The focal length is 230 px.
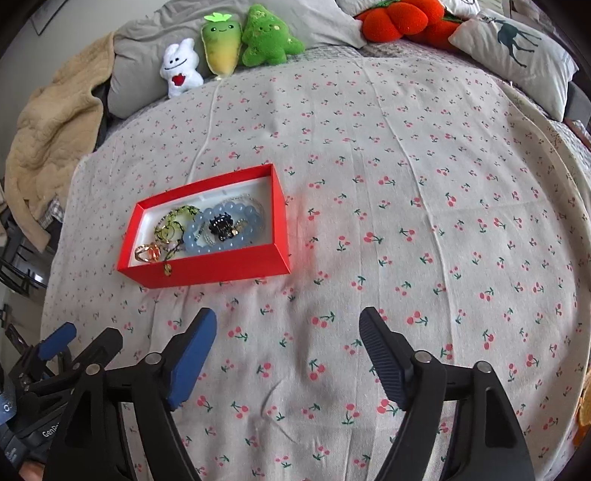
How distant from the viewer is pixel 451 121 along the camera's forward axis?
0.895 ft

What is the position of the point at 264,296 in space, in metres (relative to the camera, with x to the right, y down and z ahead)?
(-0.028, 0.052, 0.209)

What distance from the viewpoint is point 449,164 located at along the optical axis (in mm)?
235

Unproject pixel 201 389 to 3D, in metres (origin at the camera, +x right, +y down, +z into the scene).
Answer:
(-0.086, 0.136, 0.168)

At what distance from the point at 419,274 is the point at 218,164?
0.942 feet

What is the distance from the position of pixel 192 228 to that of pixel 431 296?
0.23 metres

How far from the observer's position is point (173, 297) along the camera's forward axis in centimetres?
22.6

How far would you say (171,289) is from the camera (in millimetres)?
232

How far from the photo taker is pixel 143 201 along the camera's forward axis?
0.784 feet

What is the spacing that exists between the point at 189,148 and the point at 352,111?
0.29 meters

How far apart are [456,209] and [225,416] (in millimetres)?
301

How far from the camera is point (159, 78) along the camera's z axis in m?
0.52

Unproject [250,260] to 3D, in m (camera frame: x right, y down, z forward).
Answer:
(-0.038, 0.017, 0.193)

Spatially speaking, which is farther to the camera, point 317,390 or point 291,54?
point 291,54

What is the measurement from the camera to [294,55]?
49.6 centimetres

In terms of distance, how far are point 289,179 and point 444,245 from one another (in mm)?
188

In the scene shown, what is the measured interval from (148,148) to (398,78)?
52.0 centimetres

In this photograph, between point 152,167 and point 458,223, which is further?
point 152,167

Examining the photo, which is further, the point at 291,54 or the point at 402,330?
the point at 291,54

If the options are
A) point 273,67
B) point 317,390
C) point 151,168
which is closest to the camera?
point 317,390

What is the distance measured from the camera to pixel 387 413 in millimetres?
128

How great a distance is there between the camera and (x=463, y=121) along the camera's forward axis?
0.876 ft

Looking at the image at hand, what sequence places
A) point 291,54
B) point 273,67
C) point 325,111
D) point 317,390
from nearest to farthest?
1. point 317,390
2. point 325,111
3. point 273,67
4. point 291,54
